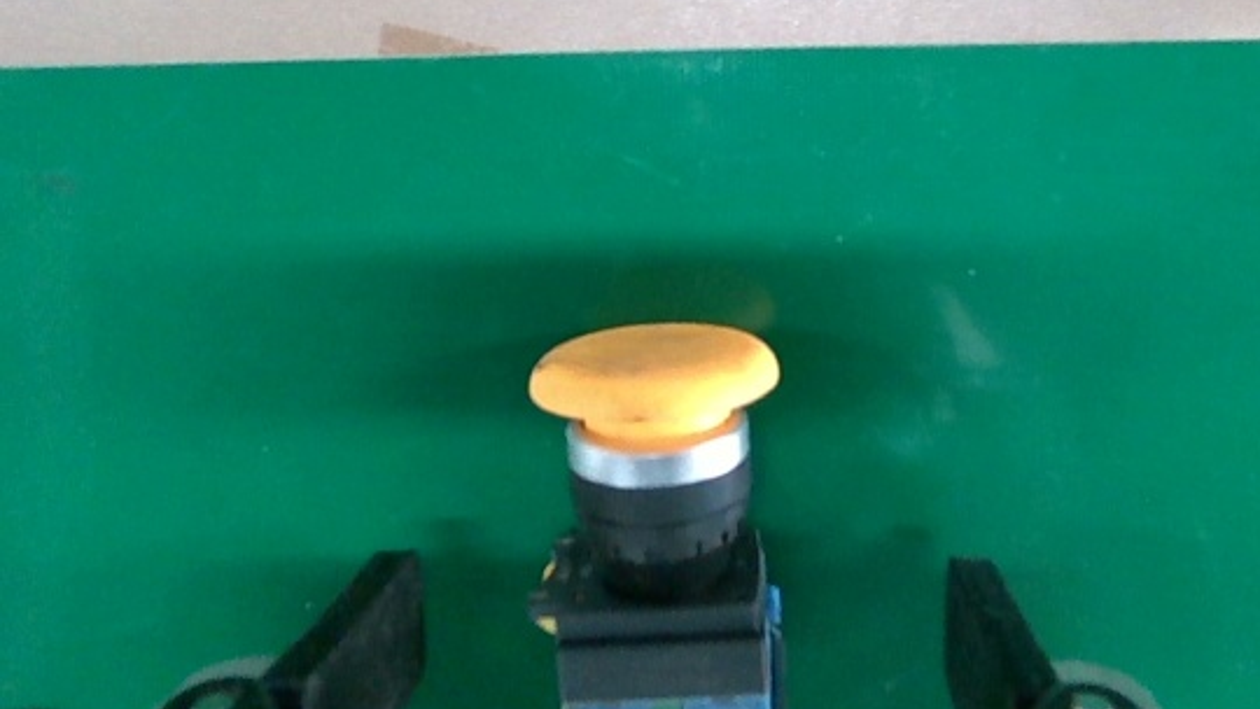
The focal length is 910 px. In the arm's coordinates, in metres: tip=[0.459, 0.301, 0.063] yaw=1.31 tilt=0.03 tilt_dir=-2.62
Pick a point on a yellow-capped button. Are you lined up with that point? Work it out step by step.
Yellow-capped button: pixel (656, 495)
Spot straight below the gripper: (693, 582)
Error right in the image ≈ -0.003 m
Error up in the image ≈ 0.026 m
Image right, in the arm's axes = (cos(yaw), sin(yaw)) = (cos(1.31), sin(1.31)) = (0.258, 0.966)
Image up, in the arm's axes = (-sin(yaw), cos(yaw)) = (-0.966, 0.258)
Move = error right × image right + error up × image up = -0.003 × (0.258, 0.966) + 0.026 × (-0.966, 0.258) = (-0.026, 0.004) m
New position = tip + move = (0.459, 0.301) + (-0.026, 0.004) = (0.433, 0.305) m
Distance to move = √((-0.026)² + 0.004²) = 0.026 m
Lined up (within 0.02 m)? 0.026 ≥ 0.02, so no
